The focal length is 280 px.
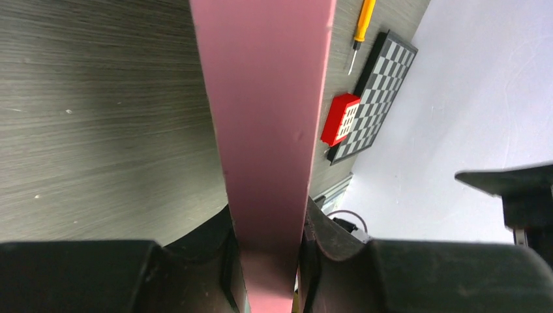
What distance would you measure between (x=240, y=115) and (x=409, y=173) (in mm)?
926

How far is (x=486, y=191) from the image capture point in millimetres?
324

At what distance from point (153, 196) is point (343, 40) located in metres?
0.382

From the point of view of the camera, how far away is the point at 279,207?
3.18 inches

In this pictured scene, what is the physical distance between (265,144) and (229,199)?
0.075 feet

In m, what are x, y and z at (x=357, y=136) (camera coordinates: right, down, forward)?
(0.214, -0.057, 0.741)

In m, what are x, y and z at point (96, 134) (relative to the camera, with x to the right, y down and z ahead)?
(-0.147, -0.020, 0.229)

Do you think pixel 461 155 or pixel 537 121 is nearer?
pixel 537 121

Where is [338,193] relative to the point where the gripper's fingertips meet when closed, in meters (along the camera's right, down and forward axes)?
(0.217, 0.104, 0.817)

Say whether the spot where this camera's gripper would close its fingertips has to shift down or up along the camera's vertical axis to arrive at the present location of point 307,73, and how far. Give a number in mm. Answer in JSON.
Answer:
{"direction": "up", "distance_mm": 34}

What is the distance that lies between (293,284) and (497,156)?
2.802 ft

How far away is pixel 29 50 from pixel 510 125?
3.021 ft

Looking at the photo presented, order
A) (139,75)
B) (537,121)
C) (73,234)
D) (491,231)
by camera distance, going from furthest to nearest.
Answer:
(491,231), (537,121), (73,234), (139,75)

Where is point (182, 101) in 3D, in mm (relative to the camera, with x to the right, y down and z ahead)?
(-93, -56, 278)

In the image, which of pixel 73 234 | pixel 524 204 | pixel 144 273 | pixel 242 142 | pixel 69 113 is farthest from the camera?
pixel 524 204

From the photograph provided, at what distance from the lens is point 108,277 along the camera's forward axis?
31 millimetres

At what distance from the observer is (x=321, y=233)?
0.083 m

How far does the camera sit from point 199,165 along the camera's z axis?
344 mm

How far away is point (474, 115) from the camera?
749 mm

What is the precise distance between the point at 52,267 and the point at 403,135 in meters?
0.939

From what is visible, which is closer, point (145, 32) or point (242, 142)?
point (242, 142)

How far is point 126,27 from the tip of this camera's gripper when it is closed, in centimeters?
16.8

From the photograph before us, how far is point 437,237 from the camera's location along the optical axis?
2.861 ft

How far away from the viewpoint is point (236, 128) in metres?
0.063

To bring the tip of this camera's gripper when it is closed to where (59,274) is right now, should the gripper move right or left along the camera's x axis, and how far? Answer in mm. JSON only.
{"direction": "left", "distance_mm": 22}

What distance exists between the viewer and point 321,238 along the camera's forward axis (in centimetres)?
7.9

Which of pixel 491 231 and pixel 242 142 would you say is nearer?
pixel 242 142
